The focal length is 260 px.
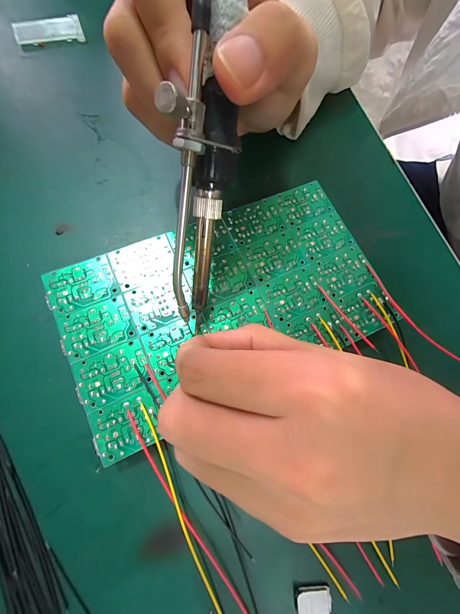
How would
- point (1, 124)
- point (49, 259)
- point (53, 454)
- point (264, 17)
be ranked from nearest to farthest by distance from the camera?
point (264, 17) → point (53, 454) → point (49, 259) → point (1, 124)

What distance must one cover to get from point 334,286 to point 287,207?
5.8 centimetres

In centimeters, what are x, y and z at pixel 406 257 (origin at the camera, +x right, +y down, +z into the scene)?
(12.3, -3.4, 18.0)

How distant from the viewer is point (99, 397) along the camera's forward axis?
125 mm

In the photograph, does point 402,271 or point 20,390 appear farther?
point 402,271

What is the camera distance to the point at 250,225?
16.0 cm

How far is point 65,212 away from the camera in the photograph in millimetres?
168

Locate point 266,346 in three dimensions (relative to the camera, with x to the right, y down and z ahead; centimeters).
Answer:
(1.7, 1.7, 11.4)

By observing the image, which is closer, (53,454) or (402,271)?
(53,454)

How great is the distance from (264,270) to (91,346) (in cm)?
10.1

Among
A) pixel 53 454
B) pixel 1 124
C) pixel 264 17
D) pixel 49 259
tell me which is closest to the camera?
pixel 264 17

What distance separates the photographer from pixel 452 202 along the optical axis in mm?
229

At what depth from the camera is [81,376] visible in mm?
127

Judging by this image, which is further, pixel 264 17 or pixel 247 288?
pixel 247 288

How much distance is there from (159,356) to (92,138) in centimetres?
16.3

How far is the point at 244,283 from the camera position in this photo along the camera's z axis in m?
0.15

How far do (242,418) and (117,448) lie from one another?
0.08 m

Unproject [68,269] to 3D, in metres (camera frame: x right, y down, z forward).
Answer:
(-0.087, -0.020, 0.141)

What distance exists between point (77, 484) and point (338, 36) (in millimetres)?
298

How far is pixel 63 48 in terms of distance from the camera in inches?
8.03

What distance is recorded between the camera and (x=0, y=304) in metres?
0.15

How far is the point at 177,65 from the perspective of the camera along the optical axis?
3.40 inches

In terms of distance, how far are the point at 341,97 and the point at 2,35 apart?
0.26 m
